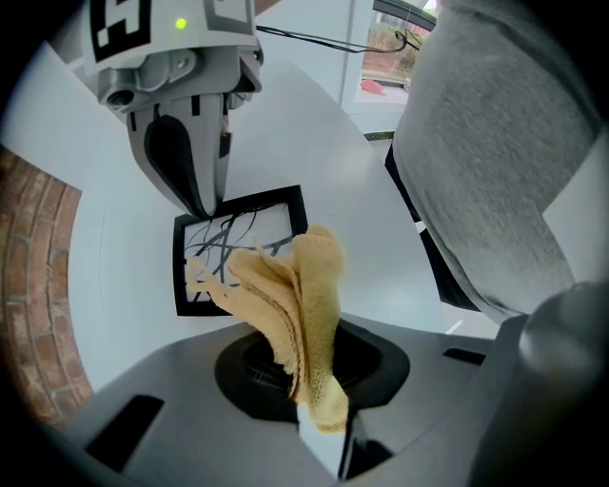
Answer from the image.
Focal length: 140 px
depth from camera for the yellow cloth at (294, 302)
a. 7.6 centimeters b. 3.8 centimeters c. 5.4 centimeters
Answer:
a
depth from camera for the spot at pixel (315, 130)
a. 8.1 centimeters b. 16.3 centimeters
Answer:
b
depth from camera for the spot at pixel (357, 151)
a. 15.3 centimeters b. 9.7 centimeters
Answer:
a
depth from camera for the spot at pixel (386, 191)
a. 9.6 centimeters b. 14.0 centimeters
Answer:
b
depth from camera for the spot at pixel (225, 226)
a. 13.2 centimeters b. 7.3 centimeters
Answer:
a
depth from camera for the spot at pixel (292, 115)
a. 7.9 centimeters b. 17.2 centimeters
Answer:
b
